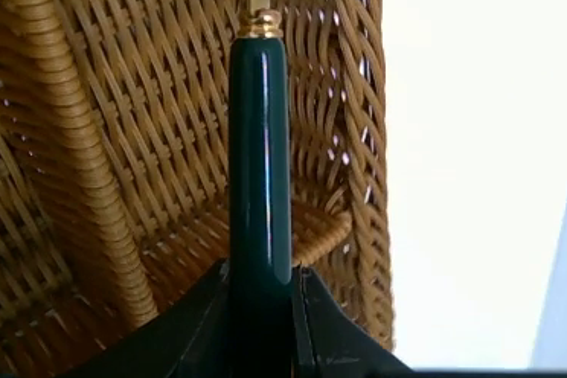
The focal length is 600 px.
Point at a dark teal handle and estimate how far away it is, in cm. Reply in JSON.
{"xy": [259, 186], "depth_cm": 11.9}
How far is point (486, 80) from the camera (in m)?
0.377
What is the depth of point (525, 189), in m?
0.489
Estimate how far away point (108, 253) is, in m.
0.161
